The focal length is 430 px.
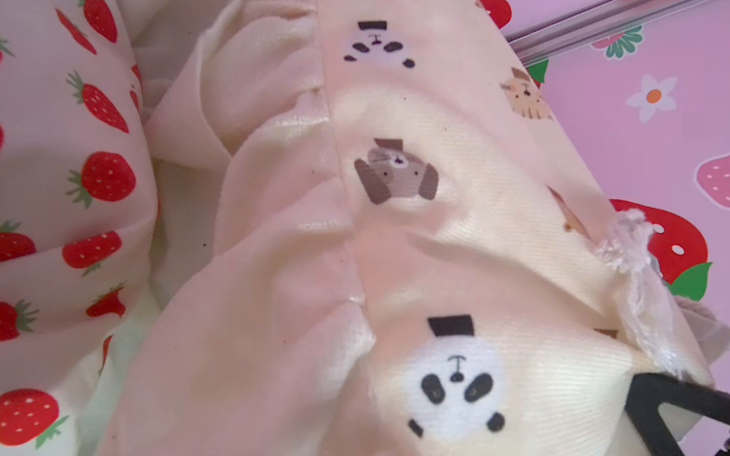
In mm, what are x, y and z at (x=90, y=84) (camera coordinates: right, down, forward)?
(-100, -48, 173)

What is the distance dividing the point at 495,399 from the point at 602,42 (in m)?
0.676

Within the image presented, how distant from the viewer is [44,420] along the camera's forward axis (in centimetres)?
14.1

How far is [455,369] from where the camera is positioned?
4.19 inches

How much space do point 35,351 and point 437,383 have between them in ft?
0.406

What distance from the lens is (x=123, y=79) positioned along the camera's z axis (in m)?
0.198

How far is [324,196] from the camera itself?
5.35 inches

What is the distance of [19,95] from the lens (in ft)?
0.475

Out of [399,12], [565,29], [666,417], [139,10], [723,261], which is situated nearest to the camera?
[666,417]

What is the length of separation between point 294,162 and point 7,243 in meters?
0.087

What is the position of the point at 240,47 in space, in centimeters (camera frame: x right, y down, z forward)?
(-5.1, -7.0, 19.3)

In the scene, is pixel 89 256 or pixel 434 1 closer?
pixel 89 256

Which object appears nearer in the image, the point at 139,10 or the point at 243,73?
the point at 243,73

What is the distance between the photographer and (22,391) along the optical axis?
0.135 m

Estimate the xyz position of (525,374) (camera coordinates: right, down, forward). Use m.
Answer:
(0.047, 0.040, 0.119)

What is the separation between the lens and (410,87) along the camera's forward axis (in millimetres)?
170

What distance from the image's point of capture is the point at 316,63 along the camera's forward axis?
17.6 cm

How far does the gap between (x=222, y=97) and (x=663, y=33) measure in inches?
25.27

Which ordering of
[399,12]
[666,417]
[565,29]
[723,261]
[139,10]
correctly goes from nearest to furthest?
[666,417], [399,12], [139,10], [723,261], [565,29]

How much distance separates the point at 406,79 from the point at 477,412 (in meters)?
0.120

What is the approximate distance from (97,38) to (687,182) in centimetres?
63.2

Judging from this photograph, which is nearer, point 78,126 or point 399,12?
point 78,126

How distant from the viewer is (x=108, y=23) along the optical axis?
0.676 ft
